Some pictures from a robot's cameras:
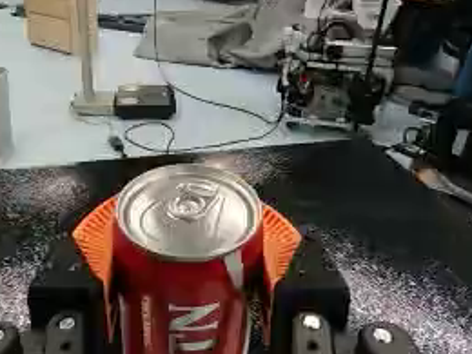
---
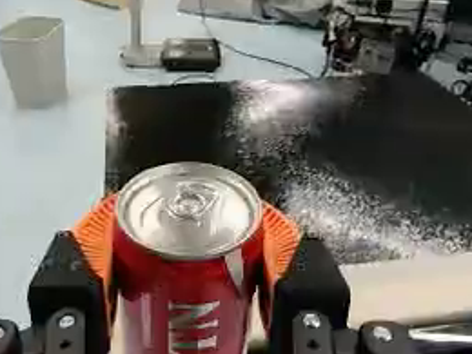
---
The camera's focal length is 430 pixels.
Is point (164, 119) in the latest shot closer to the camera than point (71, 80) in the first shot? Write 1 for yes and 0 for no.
1
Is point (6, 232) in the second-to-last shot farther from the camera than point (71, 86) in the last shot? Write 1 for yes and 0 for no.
0
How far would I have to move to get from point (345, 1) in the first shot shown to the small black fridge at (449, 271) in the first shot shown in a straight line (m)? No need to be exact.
around 2.4 m
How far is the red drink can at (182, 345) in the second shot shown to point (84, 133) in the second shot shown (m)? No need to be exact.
around 1.9 m
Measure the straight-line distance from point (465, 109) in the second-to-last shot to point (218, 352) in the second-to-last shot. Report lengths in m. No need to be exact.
around 1.3 m
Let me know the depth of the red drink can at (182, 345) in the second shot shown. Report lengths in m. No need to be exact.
around 0.2 m
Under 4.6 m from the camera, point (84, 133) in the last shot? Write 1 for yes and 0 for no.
1
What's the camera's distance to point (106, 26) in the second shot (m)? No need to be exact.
around 3.1 m
